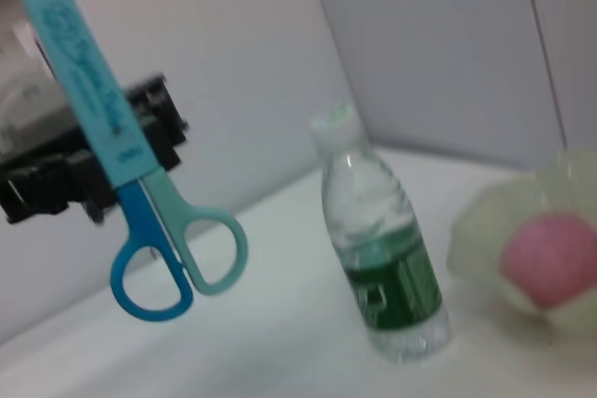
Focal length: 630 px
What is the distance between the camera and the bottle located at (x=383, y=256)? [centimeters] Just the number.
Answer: 41.7
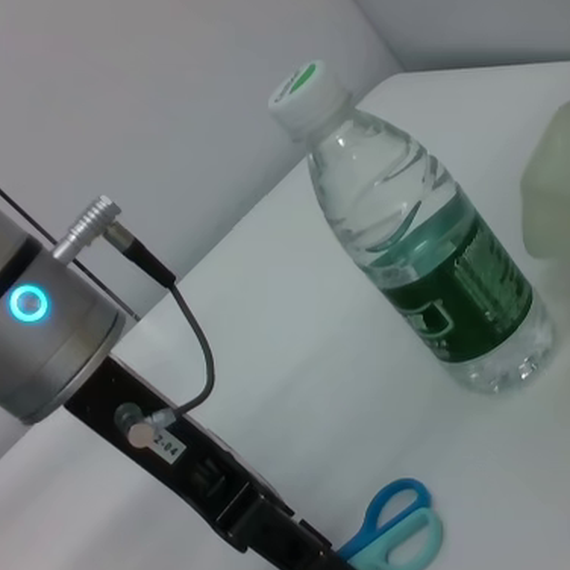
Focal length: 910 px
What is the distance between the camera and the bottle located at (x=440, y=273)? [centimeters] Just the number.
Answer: 40.7
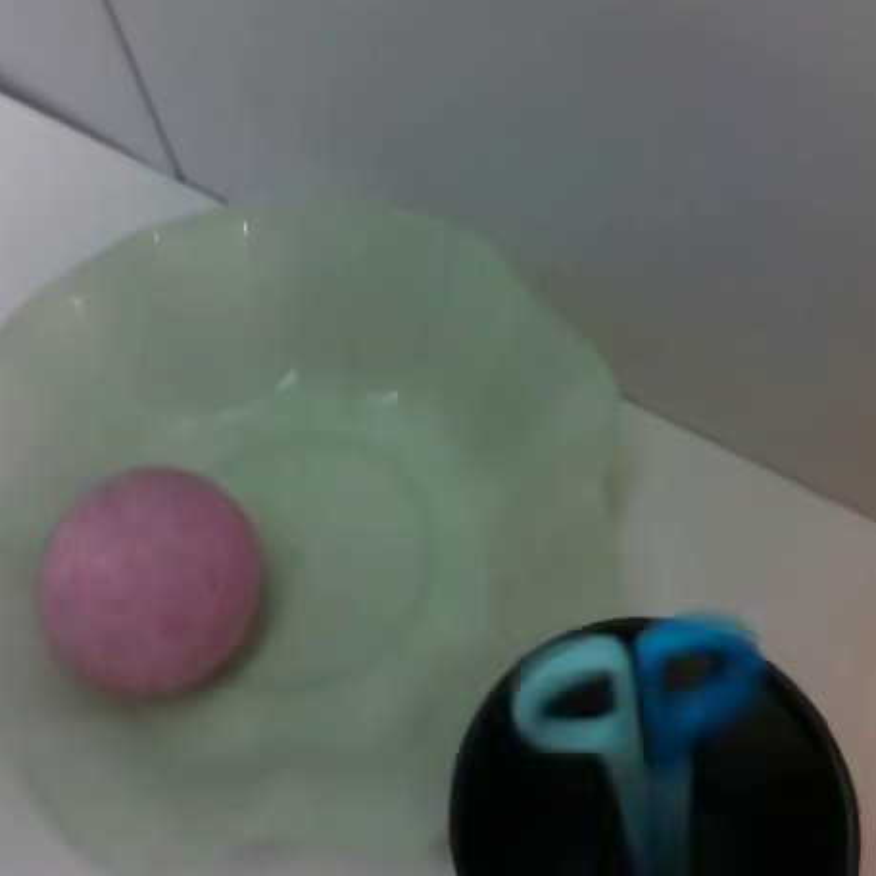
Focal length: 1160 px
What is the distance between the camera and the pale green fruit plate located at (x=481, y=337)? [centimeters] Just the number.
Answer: 37.9
